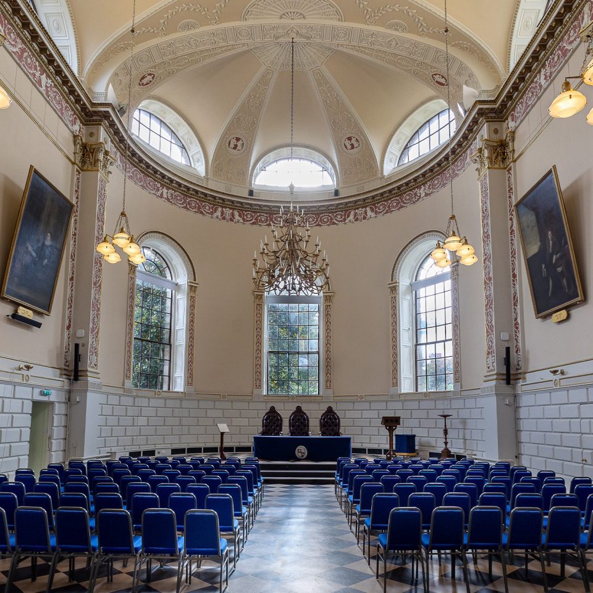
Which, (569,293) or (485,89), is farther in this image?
(485,89)

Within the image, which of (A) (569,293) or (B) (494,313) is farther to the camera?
(B) (494,313)

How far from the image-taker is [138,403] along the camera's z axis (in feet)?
60.3

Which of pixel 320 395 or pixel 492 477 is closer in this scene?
pixel 492 477

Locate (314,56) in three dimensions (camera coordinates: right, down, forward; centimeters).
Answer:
(66, -868, 2053)

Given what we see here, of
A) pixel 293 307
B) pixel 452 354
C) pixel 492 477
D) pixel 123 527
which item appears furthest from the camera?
pixel 293 307

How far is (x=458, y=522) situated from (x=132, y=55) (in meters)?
16.2

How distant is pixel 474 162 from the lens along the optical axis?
16938 millimetres

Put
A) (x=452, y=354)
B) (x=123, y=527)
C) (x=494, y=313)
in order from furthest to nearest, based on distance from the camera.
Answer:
(x=452, y=354), (x=494, y=313), (x=123, y=527)

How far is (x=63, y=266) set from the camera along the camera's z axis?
1530 cm

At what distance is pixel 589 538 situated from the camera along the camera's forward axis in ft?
21.1

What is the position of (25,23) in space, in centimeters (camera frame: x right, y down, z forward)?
(-606, -609, 1267)

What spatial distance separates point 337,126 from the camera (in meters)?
22.8

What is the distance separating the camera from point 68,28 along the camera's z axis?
15680mm

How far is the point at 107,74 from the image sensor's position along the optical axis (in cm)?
1691

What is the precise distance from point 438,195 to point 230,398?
10479mm

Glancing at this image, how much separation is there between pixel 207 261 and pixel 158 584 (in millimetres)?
15953

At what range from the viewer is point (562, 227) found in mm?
11883

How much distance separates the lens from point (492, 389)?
15.0 meters

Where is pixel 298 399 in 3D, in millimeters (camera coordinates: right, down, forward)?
(82, 3900, 21516)

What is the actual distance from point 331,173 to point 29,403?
50.0 feet

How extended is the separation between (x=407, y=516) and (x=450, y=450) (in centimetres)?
1169

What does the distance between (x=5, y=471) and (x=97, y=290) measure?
18.9 ft
